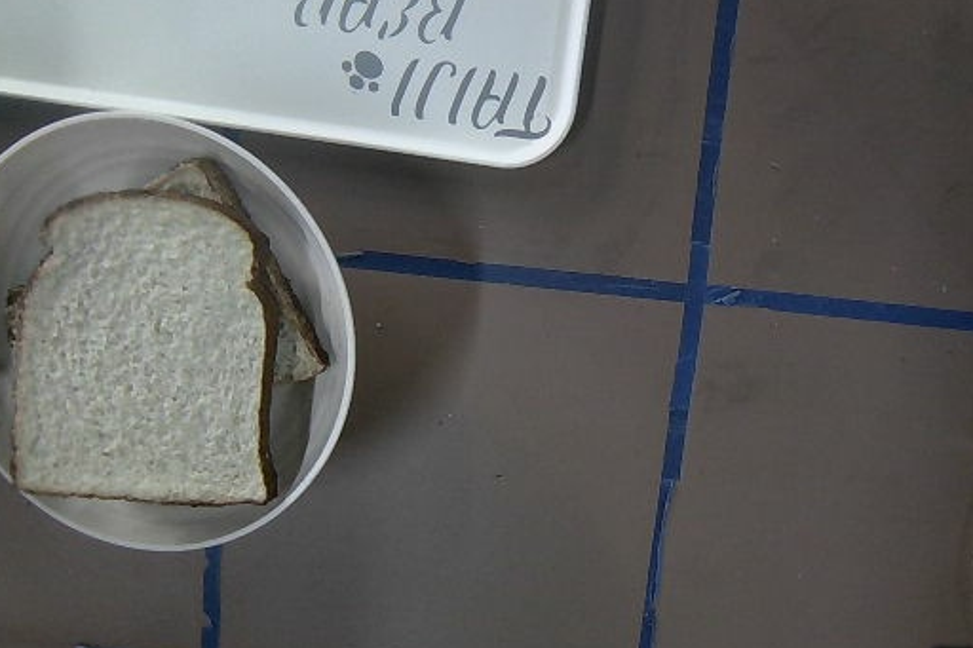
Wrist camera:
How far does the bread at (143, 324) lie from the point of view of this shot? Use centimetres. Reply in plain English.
The depth of the bread at (143, 324) is 40.2 centimetres.

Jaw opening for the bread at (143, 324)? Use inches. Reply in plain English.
The bread at (143, 324) is approximately 4.5 inches in width.

